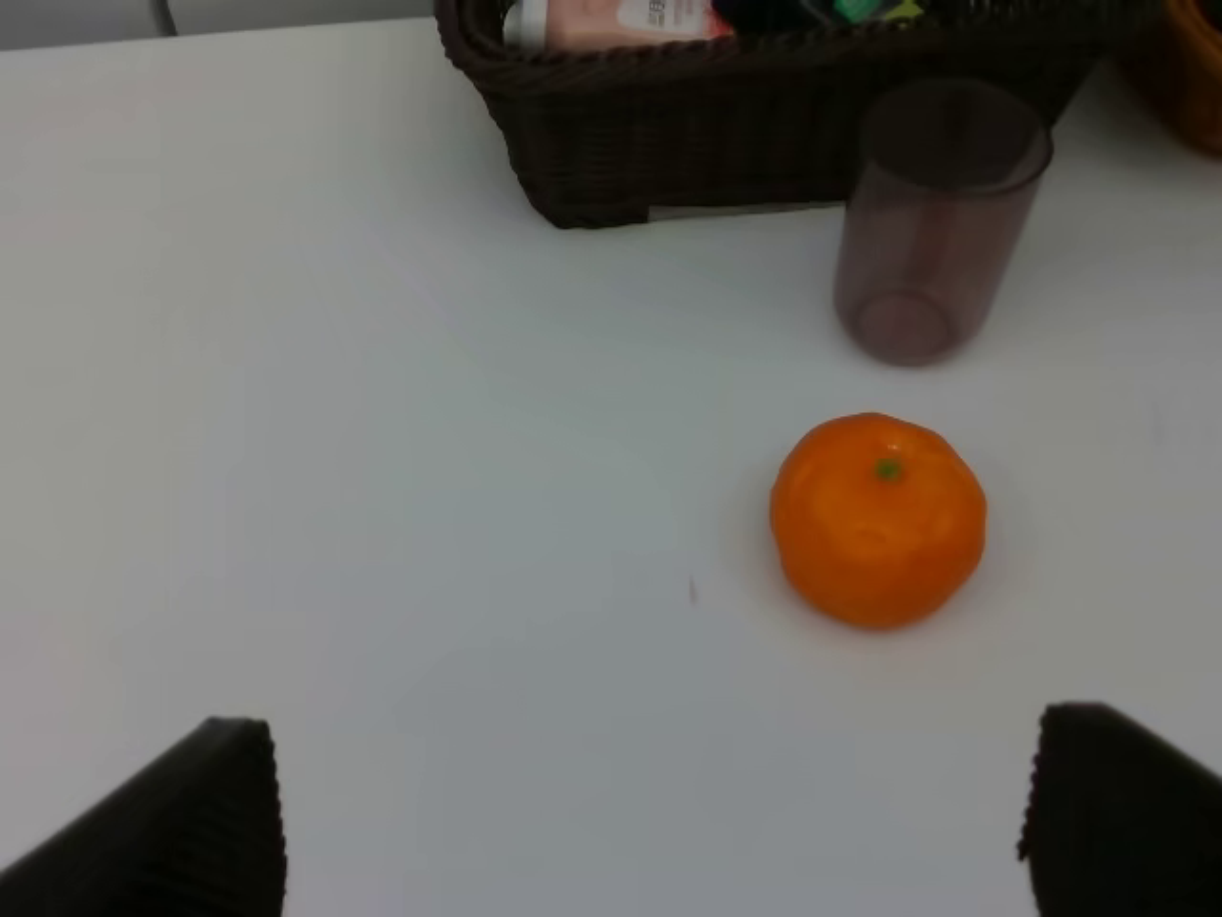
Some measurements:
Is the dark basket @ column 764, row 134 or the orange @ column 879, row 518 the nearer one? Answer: The orange.
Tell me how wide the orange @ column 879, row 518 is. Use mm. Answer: About 75 millimeters.
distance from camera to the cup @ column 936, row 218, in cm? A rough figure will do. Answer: About 43 centimeters.
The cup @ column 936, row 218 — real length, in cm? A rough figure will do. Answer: About 12 centimeters.
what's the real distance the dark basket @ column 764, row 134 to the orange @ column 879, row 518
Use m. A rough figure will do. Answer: About 0.20 meters.
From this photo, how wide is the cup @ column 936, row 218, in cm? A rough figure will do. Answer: About 7 centimeters.
